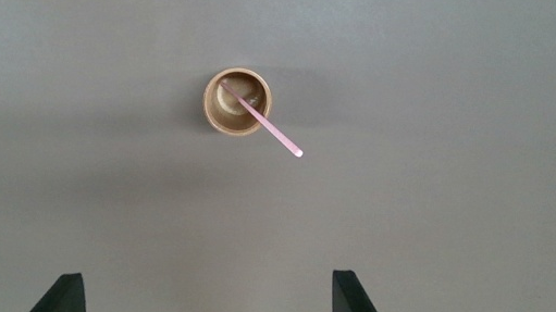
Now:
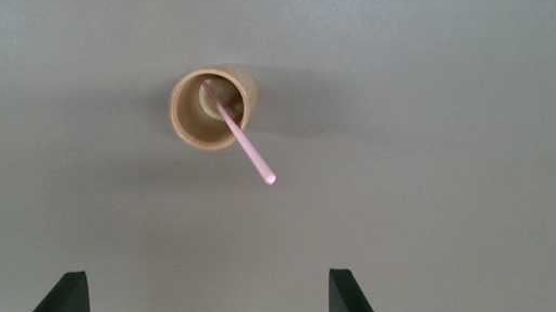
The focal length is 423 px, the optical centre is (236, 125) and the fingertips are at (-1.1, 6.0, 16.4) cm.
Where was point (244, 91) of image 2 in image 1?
[267, 86]
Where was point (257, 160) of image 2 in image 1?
[284, 140]
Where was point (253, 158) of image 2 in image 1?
[281, 140]
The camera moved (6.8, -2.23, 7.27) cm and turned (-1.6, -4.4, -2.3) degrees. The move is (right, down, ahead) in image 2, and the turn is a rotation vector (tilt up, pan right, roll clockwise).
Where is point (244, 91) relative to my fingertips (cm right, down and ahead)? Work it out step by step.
Match in image 1: (267, 86)
Lens distortion: small
Corrected for the turn = (267, 86) rotated by (1.6, 4.4, 2.3) degrees = (302, 76)
Parallax in x = 302 - 244 = 58 px
Pixels from centre = 302 - 236 = 66 px
Depth = (focal length * move right - pixels from centre * move ahead) / parallax = (423 * 6.8 - 66 * 7.27) / 58 = (2876.4 - 479.82) / 58 = 2396.58 / 58 = 41.3 cm
Right of the camera = (x - centre x) * depth / focal length = (244 - 236) * 41.3 / 423 = 0.8 cm
Down from the camera = (y - centre y) * depth / focal length = (91 - 125) * 41.3 / 423 = -3.3 cm
From the fingertips = (right, down, depth) - fingertips = (0.8, -3.3, 41.3) - (-1.1, 6.0, 16.4) = (1.9, -9.3, 24.9) cm
Would the fingertips close on that exact spot? no
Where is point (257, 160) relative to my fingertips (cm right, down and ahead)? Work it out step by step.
Match in image 1: (284, 140)
Lens distortion: small
Corrected for the turn = (284, 140) rotated by (1.6, 4.4, 2.3) degrees = (317, 131)
Parallax in x = 317 - 257 = 60 px
Pixels from centre = 317 - 236 = 81 px
Depth = (focal length * move right - pixels from centre * move ahead) / parallax = (423 * 6.8 - 81 * 7.27) / 60 = (2876.4 - 588.87) / 60 = 2287.53 / 60 = 38.1 cm
Right of the camera = (x - centre x) * depth / focal length = (257 - 236) * 38.1 / 423 = 1.9 cm
Down from the camera = (y - centre y) * depth / focal length = (160 - 125) * 38.1 / 423 = 3.2 cm
From the fingertips = (right, down, depth) - fingertips = (1.9, 3.2, 38.1) - (-1.1, 6.0, 16.4) = (3.0, -2.8, 21.7) cm
Would the fingertips close on that exact spot? no
